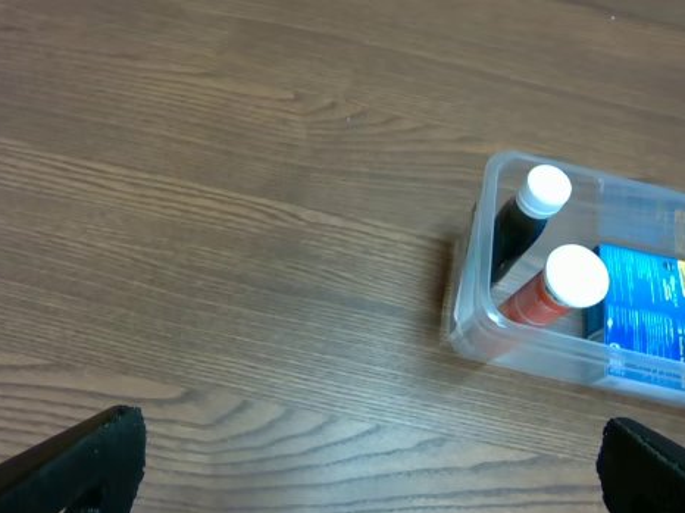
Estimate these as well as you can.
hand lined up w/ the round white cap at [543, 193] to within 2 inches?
No
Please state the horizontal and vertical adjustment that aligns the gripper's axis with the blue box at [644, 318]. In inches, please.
8.4 inches to the right, then 4.9 inches down
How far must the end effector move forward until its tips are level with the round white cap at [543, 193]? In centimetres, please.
21.7 centimetres
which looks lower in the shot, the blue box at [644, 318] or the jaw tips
The jaw tips
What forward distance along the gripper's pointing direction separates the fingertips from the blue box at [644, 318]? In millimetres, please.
241 millimetres
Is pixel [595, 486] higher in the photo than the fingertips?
No
